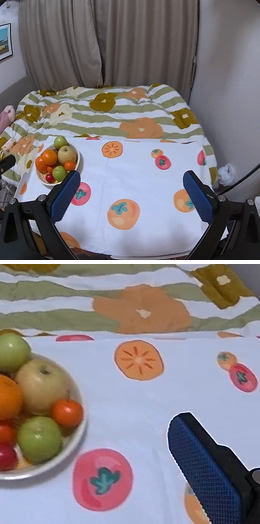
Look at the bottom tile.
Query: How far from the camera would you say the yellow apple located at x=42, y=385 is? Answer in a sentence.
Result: By my estimate, the yellow apple located at x=42, y=385 is 0.341 metres from the camera.
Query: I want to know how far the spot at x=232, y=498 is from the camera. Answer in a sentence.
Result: The spot at x=232, y=498 sits 0.084 metres from the camera.
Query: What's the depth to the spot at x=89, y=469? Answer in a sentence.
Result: By my estimate, the spot at x=89, y=469 is 0.359 metres from the camera.
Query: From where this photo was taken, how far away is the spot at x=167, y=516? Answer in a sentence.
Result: The spot at x=167, y=516 sits 0.344 metres from the camera.
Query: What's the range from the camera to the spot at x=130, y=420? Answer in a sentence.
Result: The spot at x=130, y=420 sits 0.411 metres from the camera.
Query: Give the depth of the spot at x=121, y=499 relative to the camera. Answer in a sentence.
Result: Along the camera's viewing axis, the spot at x=121, y=499 is 0.346 metres out.
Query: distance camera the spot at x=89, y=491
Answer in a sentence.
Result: The spot at x=89, y=491 has a depth from the camera of 0.344 metres.
